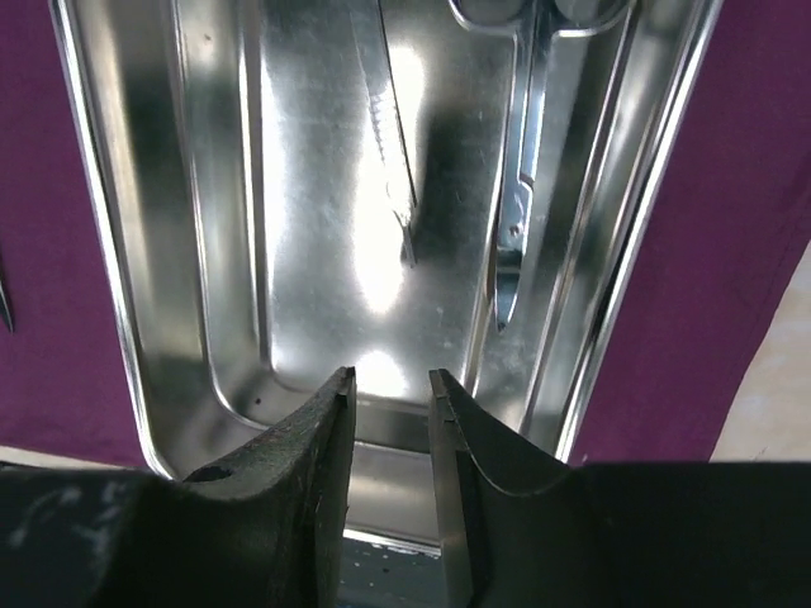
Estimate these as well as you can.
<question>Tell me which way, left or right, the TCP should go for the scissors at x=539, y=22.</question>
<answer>right</answer>
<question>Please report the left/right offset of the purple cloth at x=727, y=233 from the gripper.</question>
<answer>11.3 centimeters to the right</answer>
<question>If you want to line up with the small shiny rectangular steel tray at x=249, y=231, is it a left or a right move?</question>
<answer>left</answer>
